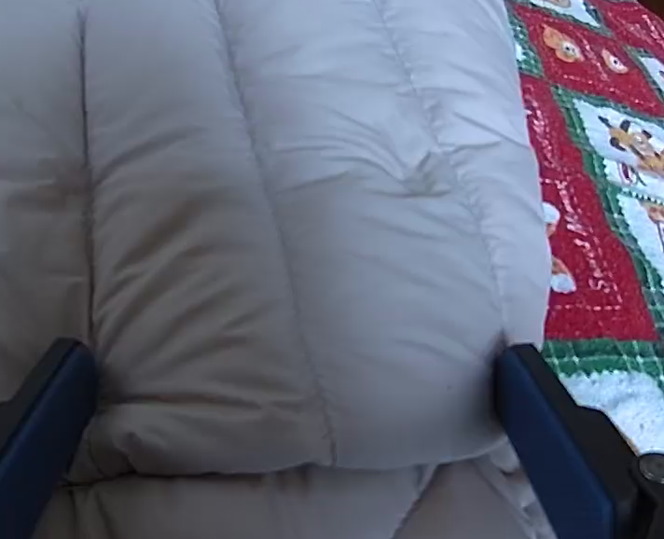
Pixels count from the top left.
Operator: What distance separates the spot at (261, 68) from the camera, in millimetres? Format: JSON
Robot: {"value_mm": 143}
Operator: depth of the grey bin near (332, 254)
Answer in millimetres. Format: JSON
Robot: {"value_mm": null}
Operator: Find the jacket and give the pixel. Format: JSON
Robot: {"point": [83, 138]}
